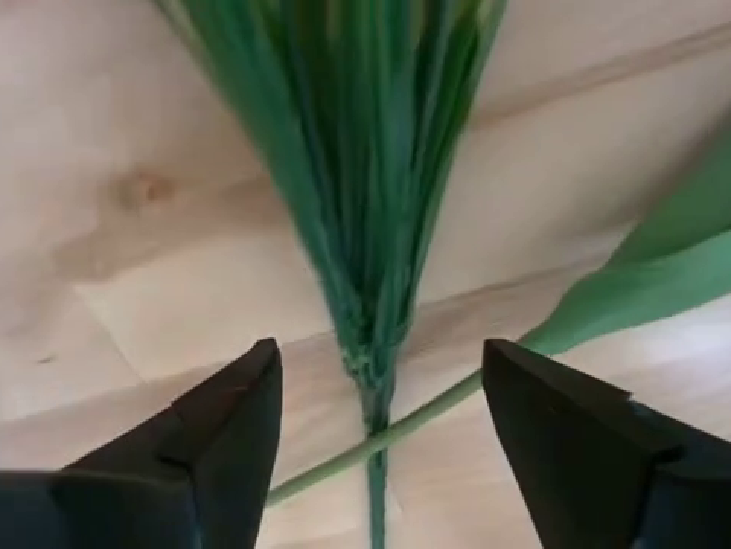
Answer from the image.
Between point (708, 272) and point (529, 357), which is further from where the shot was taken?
Point (708, 272)

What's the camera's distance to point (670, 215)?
13.0 centimetres

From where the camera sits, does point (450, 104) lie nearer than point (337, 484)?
Yes

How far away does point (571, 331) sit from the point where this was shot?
14.3 centimetres

